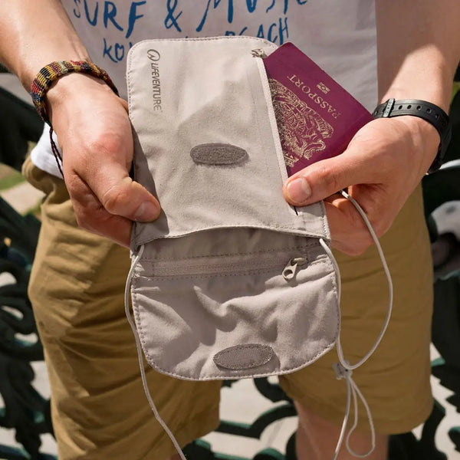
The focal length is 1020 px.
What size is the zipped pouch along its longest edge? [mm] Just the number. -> 228
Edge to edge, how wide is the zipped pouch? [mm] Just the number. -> 128
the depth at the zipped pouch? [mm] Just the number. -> 672
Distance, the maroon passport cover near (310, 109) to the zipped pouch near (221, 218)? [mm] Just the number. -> 108
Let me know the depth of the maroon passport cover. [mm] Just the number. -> 716
